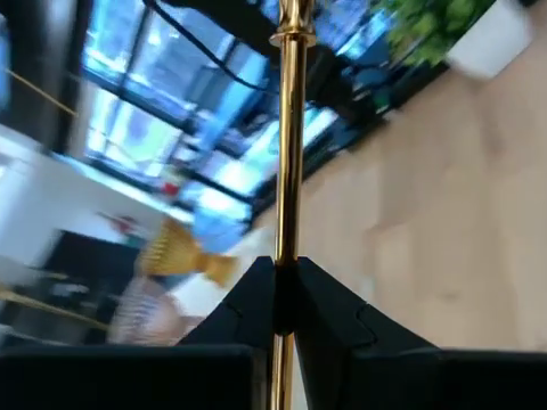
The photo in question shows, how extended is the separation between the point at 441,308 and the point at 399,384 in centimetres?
34.0

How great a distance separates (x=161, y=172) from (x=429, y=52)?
12.069 feet

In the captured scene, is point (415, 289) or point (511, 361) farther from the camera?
point (415, 289)

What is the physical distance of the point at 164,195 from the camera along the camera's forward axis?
390.2 cm

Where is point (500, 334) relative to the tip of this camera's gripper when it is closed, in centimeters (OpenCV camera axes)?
(17.1, 7.9, 18.2)

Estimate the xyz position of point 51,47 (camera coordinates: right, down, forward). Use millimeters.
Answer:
(-1943, -1385, 3082)

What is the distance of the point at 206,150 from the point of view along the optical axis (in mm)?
3706

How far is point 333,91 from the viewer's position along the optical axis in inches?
22.14

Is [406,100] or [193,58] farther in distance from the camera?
[193,58]

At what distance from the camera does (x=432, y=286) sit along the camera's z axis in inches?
14.39

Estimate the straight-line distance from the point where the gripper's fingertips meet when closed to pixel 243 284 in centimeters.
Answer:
2.7

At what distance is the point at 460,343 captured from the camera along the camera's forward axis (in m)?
0.315

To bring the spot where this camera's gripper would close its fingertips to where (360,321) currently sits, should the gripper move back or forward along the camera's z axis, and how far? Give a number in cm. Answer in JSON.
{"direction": "back", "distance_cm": 4.2}

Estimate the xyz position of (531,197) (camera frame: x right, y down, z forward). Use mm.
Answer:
(215, -6, 323)

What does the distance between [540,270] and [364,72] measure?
1.301 ft

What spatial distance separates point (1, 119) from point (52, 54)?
98.1 cm

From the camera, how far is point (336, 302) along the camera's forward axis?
0.251ft

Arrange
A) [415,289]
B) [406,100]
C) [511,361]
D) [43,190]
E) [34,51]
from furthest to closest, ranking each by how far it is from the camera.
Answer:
[43,190], [34,51], [406,100], [415,289], [511,361]

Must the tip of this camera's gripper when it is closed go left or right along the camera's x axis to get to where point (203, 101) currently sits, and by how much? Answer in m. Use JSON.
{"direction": "left", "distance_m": 0.669}

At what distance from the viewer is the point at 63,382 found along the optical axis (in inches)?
1.34

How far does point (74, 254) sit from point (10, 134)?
1557mm

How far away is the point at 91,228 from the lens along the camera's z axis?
3764 millimetres

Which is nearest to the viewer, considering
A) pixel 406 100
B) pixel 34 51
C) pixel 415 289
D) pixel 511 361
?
pixel 511 361

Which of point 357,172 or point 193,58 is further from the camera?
point 193,58

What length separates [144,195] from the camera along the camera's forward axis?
407.2cm

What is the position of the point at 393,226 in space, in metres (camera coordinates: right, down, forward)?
(0.143, 0.025, 0.452)

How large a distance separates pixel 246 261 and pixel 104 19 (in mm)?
3374
